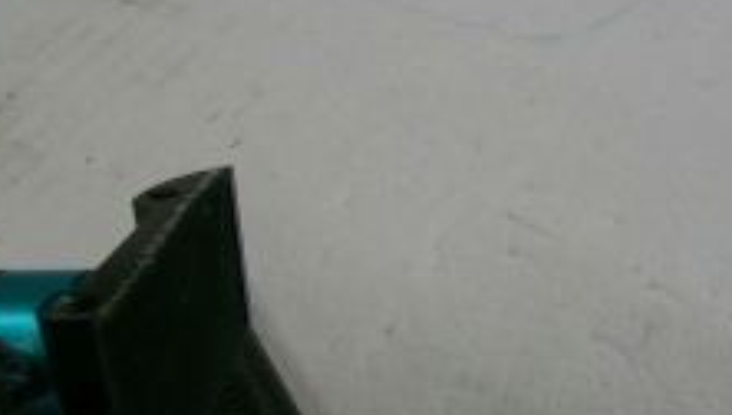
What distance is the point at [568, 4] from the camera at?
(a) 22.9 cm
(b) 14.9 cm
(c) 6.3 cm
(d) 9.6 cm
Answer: a
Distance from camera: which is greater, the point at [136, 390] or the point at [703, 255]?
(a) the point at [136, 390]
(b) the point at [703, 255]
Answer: b
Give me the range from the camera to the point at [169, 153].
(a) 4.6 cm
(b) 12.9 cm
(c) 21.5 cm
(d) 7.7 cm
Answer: c
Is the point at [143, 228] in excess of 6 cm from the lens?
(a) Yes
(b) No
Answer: a
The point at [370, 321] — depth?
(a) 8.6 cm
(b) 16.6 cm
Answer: b
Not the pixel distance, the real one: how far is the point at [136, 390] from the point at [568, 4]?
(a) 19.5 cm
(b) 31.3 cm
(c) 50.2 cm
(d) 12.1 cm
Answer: a
